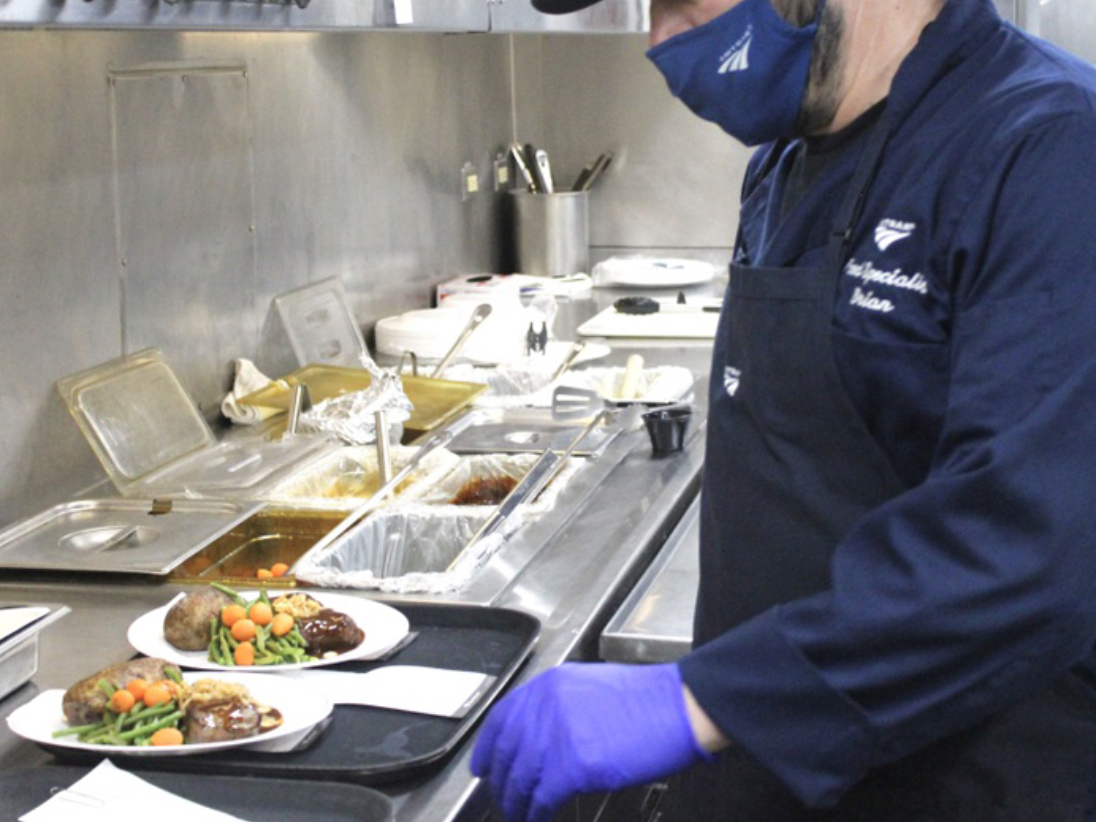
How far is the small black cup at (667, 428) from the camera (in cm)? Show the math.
Opposite edges: (666, 405), (666, 457)
True size ≈ 8.8 cm
Size in the image = 457 - 405 = 52 px
Focal length ≈ 1560 px
Distance from the camera = focal length · true size / size in the image = 1560 · 8.8 / 52 = 264.0 cm
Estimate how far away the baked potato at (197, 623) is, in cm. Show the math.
Opposite edges: (210, 586), (177, 649)
True size ≈ 7.7 cm
Size in the image = √((210 - 177)² + (649 - 586)²) = 71 px
Distance from the camera = focal length · true size / size in the image = 1560 · 7.7 / 71 = 169.2 cm
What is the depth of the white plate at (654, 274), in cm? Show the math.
Opposite edges: (592, 270), (717, 275)
True size ≈ 34.7 cm
Size in the image = √((717 - 592)² + (275 - 270)²) = 125 px
Distance from the camera = focal length · true size / size in the image = 1560 · 34.7 / 125 = 433.1 cm
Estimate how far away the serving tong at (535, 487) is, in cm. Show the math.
Opposite edges: (601, 404), (460, 567)
True size ≈ 32.4 cm
Size in the image = √((601 - 460)² + (567 - 404)²) = 216 px
Distance from the camera = focal length · true size / size in the image = 1560 · 32.4 / 216 = 234.0 cm
